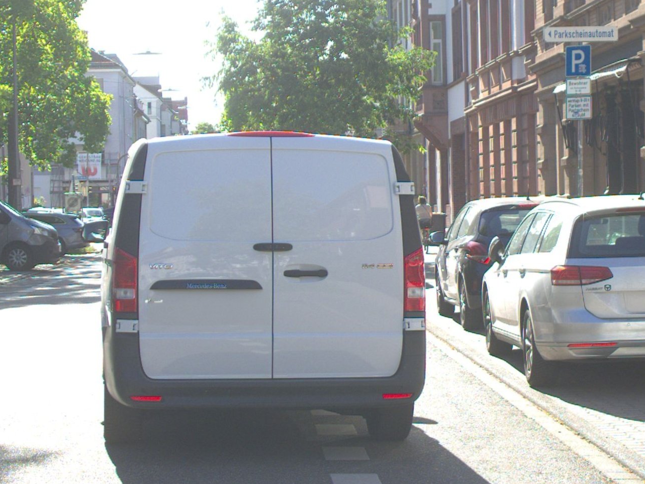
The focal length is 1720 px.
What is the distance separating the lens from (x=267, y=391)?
946 cm

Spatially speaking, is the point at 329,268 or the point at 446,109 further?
the point at 446,109

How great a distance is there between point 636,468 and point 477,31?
43.7 m

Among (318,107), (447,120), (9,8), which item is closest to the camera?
(318,107)

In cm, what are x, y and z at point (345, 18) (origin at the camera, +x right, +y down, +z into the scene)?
(59, -566, 4401)

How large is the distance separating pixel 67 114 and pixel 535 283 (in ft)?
157

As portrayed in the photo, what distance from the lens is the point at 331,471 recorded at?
961 cm

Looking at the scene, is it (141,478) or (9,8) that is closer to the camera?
(141,478)

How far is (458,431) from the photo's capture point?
1121cm

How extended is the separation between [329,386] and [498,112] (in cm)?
3784

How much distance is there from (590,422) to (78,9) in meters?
41.2

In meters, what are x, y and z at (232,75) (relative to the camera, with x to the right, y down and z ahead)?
(-2.36, -4.35, 45.31)

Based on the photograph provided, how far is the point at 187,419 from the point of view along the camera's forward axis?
10.1 metres

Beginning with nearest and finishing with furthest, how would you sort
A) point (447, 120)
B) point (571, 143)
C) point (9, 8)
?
point (571, 143), point (9, 8), point (447, 120)

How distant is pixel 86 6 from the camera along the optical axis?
163 ft

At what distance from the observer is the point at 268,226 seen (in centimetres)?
951

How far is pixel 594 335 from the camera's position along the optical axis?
1263 centimetres

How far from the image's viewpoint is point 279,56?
44345mm

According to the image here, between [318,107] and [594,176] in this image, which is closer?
[594,176]

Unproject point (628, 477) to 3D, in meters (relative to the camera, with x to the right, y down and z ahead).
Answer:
(1.70, 1.30, 9.61)

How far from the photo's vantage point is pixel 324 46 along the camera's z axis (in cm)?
4363

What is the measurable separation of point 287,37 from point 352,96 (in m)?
2.34

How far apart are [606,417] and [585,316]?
0.90 meters
